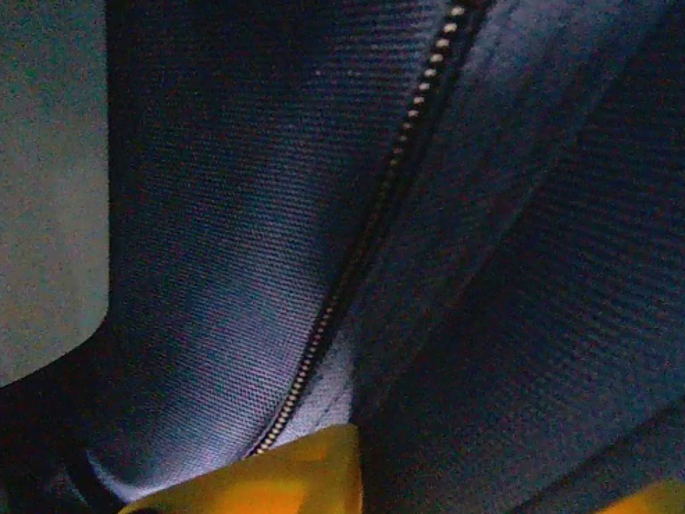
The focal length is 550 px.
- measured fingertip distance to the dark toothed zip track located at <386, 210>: 4.3 centimetres
